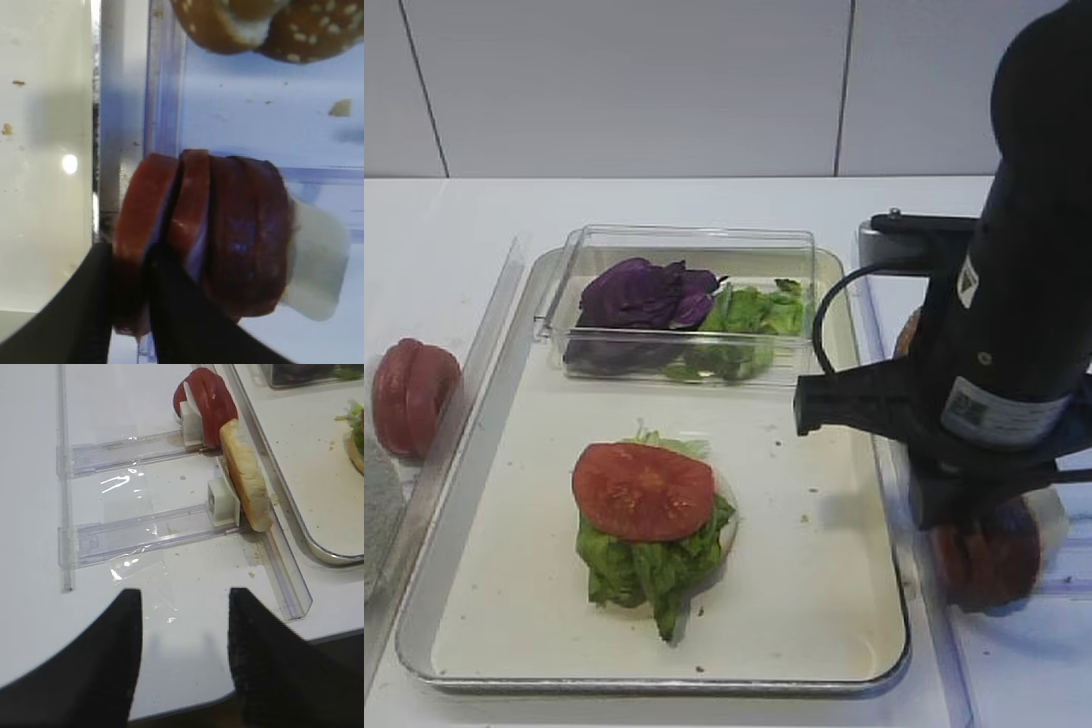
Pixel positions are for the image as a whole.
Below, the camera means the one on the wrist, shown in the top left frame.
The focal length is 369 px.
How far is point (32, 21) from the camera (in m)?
0.152
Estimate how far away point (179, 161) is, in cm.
12.9
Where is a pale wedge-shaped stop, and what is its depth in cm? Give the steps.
Location: (316, 258)
Edge pixels: (291, 258), (347, 264)
Size in pixels = √((347 − 291)² + (264 − 258)²) = 56 px
Actual size ≈ 1.9 cm
Distance from the camera = focal length × actual size ÷ size in pixels = 369 × 1.9 ÷ 56 = 12.5 cm
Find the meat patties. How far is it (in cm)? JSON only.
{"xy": [235, 235], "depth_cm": 11.6}
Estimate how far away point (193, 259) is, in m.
0.112
